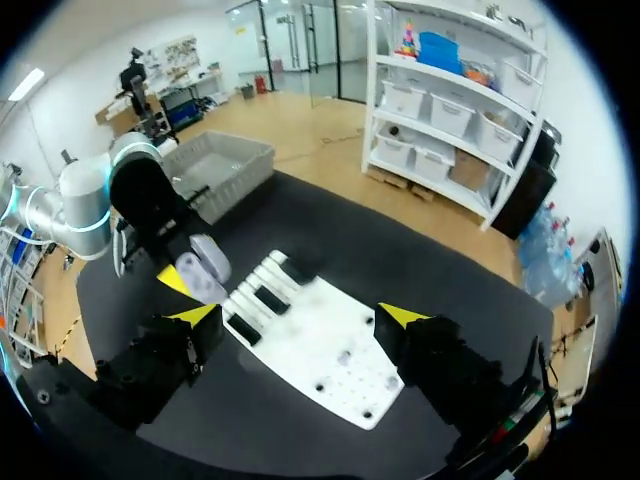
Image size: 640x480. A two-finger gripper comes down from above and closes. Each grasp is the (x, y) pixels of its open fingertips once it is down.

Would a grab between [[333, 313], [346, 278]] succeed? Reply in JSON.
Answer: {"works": false, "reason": "misses"}

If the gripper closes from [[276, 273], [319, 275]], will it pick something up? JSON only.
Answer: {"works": true}

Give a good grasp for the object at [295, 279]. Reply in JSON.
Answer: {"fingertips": [[299, 294], [305, 263]]}

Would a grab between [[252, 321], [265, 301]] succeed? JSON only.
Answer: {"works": false, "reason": "finger_hits_object"}

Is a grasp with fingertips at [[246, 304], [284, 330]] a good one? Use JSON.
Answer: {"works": false, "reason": "misses"}

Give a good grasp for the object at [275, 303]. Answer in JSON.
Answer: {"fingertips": [[265, 315], [282, 294]]}

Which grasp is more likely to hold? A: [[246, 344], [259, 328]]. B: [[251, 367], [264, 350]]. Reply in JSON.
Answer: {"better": "A", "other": "finger_hits_object"}

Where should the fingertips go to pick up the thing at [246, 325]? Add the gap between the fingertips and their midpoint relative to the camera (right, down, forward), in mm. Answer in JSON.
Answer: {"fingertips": [[239, 342], [257, 322]], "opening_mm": 43, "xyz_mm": [-86, 146, 278]}

